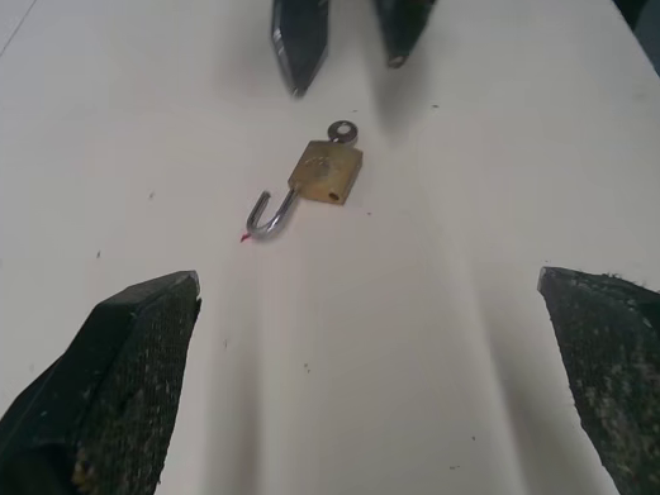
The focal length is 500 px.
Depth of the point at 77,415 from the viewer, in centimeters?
Roughly 5.9 centimeters
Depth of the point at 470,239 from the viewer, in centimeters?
Roughly 16.6 centimeters
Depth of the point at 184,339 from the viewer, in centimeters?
Roughly 9.4 centimeters
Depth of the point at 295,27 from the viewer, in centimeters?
Roughly 19.6 centimeters
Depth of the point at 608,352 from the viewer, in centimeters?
Roughly 7.9 centimeters
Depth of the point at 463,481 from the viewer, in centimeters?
Roughly 13.0 centimeters
